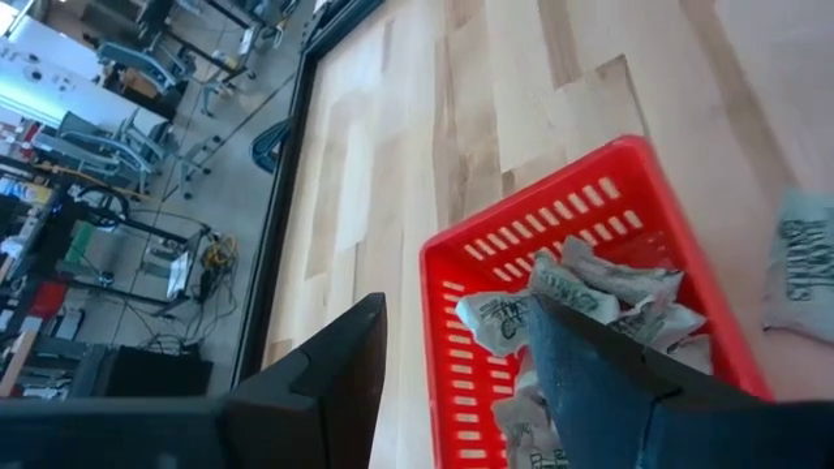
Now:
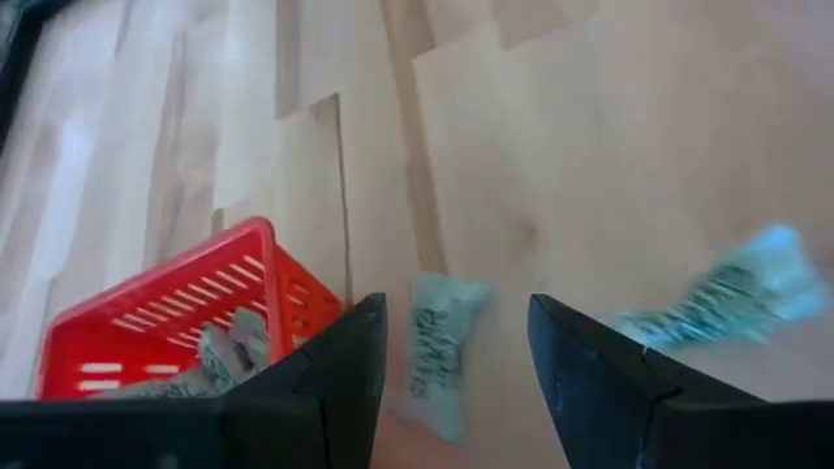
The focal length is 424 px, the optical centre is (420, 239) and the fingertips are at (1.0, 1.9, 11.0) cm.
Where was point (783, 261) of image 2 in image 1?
out of view
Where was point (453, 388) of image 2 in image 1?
out of view
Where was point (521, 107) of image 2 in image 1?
out of view
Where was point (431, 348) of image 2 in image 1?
[808, 255]
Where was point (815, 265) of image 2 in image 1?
out of view
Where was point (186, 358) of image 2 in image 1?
[509, 286]
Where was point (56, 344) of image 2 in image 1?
[429, 263]
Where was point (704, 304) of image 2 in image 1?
out of view
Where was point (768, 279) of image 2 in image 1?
out of view
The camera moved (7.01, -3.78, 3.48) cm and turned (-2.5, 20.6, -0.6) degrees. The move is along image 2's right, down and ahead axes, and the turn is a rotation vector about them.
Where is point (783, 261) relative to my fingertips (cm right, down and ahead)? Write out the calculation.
Match in image 1: out of view, so can't triangulate
Depth by eye ≈ 11.5 cm
Right of the camera ≈ 10.0 cm
Down from the camera ≈ 0.6 cm
Offset = (right, down, depth) - fingertips = (10.0, 0.6, 11.5) - (1.0, 1.9, 11.0) = (9.0, -1.3, 0.5) cm
Is that point where the fingertips would close? no
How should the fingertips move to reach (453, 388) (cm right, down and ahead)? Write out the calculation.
Match in image 1: out of view, so can't triangulate
Depth by eye ≈ 14.4 cm
Right of the camera = (x - centre x) × depth / focal length = (453 - 420) × 14.4 / 424 = 1.1 cm
Down from the camera = (y - centre y) × depth / focal length = (388 - 239) × 14.4 / 424 = 5.1 cm
Offset = (right, down, depth) - fingertips = (1.1, 5.1, 14.4) - (1.0, 1.9, 11.0) = (0.1, 3.2, 3.4) cm
Is that point where the fingertips would close? no
